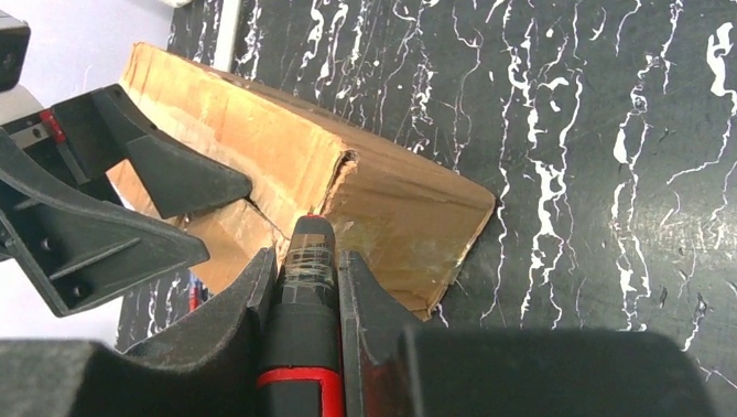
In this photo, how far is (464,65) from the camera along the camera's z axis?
1.548ft

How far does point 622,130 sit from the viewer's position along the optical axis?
380 millimetres

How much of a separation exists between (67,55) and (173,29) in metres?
0.186

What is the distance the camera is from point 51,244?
231 millimetres

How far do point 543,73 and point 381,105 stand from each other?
17.2 centimetres

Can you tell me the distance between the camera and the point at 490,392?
3.2 centimetres

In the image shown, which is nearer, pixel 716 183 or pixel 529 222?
pixel 716 183

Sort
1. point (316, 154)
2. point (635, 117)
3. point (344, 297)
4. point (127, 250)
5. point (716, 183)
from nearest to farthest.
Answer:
1. point (344, 297)
2. point (127, 250)
3. point (316, 154)
4. point (716, 183)
5. point (635, 117)

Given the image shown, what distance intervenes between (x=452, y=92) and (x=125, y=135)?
0.304 m

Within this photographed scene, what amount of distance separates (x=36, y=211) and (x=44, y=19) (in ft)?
2.301

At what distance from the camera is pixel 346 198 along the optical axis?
272 millimetres

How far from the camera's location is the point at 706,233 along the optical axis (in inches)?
13.35

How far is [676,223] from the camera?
0.350 metres

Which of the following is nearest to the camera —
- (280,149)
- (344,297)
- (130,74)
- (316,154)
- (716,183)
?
(344,297)

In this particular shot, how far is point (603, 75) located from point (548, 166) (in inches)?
3.24

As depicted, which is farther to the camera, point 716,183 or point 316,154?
point 716,183

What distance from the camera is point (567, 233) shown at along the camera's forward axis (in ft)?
1.288

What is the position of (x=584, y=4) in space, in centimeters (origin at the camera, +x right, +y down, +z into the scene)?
(18.1, -17.2, 41.2)

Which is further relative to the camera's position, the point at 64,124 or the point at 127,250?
the point at 64,124

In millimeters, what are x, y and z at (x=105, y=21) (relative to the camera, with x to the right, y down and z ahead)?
(-470, -333, 812)

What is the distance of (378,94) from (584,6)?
8.43 inches

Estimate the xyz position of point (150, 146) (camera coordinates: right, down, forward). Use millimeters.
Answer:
(-148, -42, 313)

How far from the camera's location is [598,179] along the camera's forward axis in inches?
15.16
